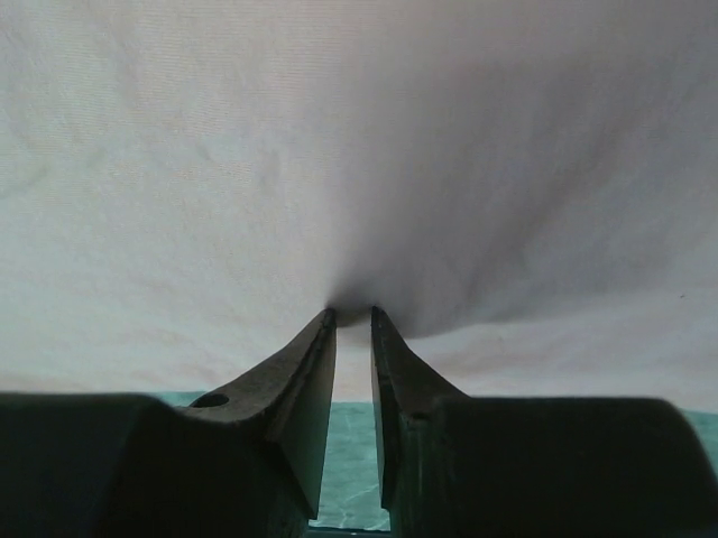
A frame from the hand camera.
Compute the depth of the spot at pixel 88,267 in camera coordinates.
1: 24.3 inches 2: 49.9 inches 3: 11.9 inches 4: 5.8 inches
4
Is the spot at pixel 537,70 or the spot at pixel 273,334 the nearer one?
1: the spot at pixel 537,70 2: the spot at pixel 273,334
1
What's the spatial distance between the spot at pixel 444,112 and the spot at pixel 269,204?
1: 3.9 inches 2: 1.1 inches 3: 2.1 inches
3
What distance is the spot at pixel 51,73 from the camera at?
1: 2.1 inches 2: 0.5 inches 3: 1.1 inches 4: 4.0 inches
4
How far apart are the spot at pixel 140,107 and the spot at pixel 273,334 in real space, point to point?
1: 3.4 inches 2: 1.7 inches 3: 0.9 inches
1
